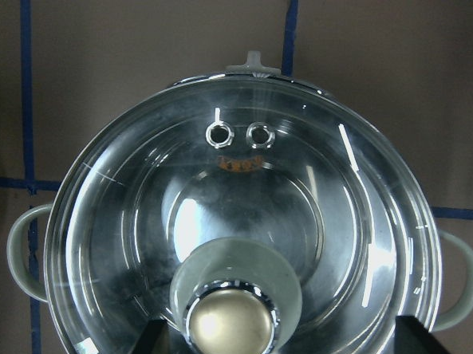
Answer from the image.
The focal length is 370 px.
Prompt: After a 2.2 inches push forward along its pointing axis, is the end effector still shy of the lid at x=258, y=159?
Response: yes

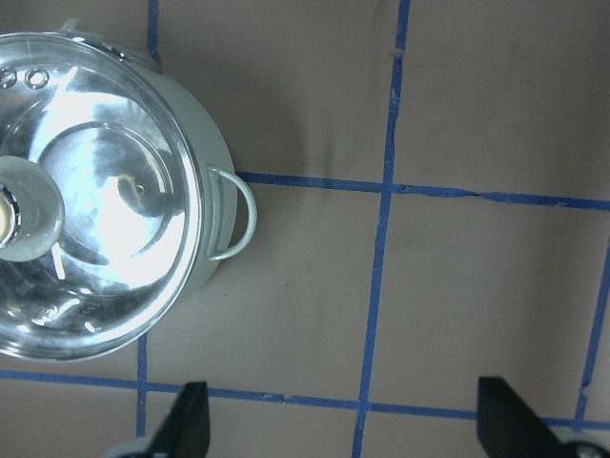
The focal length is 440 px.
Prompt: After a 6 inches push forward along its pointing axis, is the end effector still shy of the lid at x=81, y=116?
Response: yes

